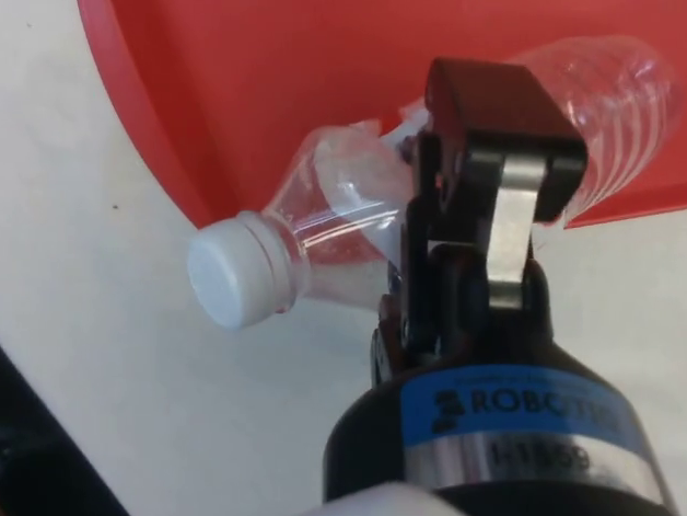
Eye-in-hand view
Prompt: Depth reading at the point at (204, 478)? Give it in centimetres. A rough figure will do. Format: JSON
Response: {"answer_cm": 58}

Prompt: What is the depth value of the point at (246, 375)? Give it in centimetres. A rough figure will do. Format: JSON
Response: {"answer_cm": 51}

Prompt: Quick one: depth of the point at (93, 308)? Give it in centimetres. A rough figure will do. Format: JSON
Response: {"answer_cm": 49}

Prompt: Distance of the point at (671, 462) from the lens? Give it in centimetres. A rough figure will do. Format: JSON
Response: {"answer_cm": 49}

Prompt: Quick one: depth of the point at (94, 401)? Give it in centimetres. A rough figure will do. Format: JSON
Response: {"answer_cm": 54}

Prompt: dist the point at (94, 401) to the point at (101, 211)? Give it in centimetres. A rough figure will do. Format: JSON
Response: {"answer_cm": 19}

